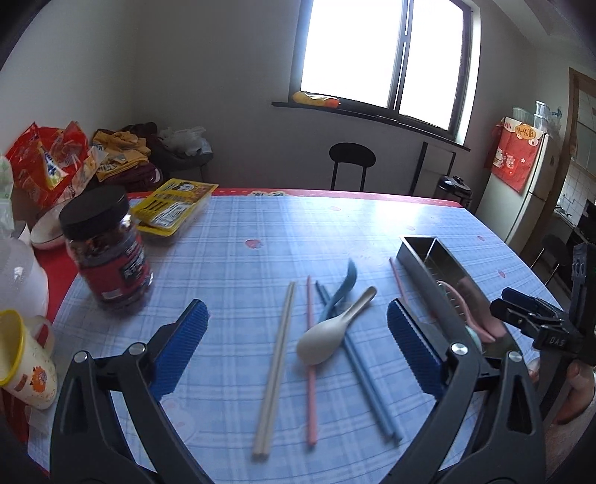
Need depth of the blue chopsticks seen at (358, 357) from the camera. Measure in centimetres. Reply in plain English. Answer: The camera's distance to the blue chopsticks seen at (358, 357) comes out to 22.5 cm.
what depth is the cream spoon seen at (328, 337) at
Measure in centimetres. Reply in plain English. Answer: Seen from the camera, the cream spoon seen at (328, 337) lies at a depth of 22.4 cm.
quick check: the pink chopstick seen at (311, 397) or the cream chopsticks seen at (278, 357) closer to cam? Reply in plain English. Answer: Out of the pink chopstick seen at (311, 397) and the cream chopsticks seen at (278, 357), closest to the camera is the pink chopstick.
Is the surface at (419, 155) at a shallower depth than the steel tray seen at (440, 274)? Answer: nope
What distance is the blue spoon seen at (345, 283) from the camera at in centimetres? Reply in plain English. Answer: The estimated depth of the blue spoon seen at (345, 283) from the camera is 28.5 cm.
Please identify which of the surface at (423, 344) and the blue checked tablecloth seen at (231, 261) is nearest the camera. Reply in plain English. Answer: Looking at the surface at (423, 344) and the blue checked tablecloth seen at (231, 261), the camera sits closer to the surface at (423, 344).
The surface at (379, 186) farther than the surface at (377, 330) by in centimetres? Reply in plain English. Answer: Taking the surface at (377, 330) as the reference, the surface at (379, 186) is farther away by 119.0 cm.
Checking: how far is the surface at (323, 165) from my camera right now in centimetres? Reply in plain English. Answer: The camera is separated from the surface at (323, 165) by 128.1 cm.
